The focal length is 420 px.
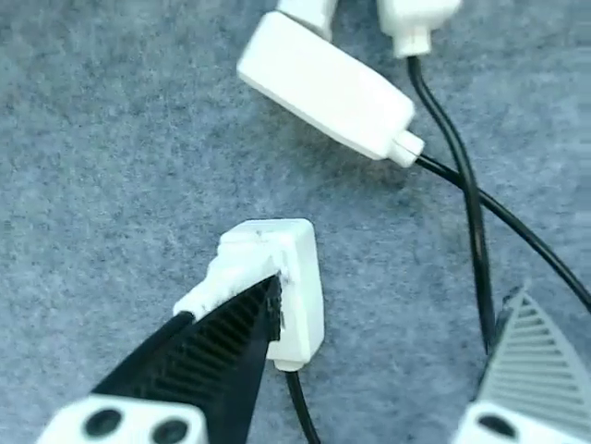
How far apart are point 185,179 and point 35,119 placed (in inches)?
2.51

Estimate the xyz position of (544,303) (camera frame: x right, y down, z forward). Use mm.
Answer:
(84, 27, 142)

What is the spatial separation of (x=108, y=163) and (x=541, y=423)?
15.6cm

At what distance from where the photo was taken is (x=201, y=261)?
164mm

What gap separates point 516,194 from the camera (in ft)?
0.440

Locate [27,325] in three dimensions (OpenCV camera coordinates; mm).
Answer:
(-123, 47, 192)

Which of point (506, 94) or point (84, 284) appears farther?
point (84, 284)

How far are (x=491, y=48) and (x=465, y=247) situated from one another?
0.063m

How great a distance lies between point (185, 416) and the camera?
0.073m

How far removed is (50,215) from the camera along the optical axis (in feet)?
0.566

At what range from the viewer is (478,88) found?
128 millimetres

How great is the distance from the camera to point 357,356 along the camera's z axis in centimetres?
16.2

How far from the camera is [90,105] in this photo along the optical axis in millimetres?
155

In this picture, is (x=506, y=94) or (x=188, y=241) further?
(x=188, y=241)

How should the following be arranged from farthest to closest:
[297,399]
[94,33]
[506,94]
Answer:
[297,399]
[94,33]
[506,94]

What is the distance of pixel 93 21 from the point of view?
5.75 inches

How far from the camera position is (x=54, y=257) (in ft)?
0.584

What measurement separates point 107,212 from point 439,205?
4.95 inches

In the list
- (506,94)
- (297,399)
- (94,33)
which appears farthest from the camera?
(297,399)

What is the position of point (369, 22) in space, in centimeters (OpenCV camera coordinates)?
(2.3, -6.2, 13.0)

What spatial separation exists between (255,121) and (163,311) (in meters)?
0.088

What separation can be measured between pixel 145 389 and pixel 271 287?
0.158 feet
